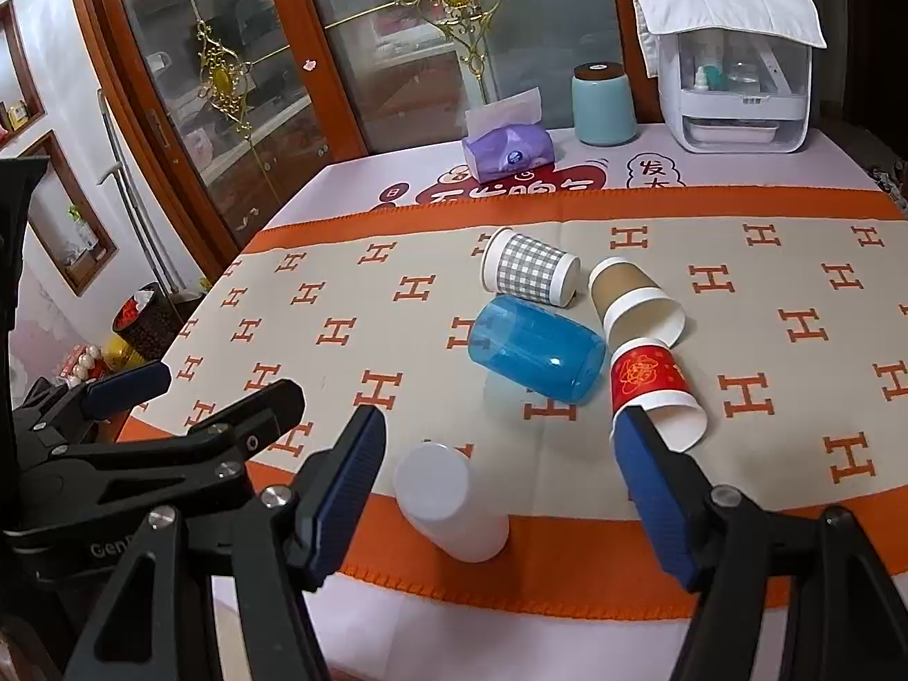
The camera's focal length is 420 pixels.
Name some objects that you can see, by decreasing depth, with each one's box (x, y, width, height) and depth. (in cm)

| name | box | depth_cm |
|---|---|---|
| woven basket | [112, 282, 70, 79] | 112.9 |
| purple tissue pack | [462, 124, 93, 60] | 65.0 |
| light blue canister | [571, 62, 66, 84] | 64.7 |
| checkered paper cup | [482, 227, 98, 80] | 41.5 |
| blue transparent cup | [468, 295, 138, 109] | 33.2 |
| white plastic cup | [589, 257, 97, 91] | 32.9 |
| red paper cup | [610, 338, 98, 113] | 28.7 |
| white plastic cup | [394, 442, 115, 121] | 22.6 |

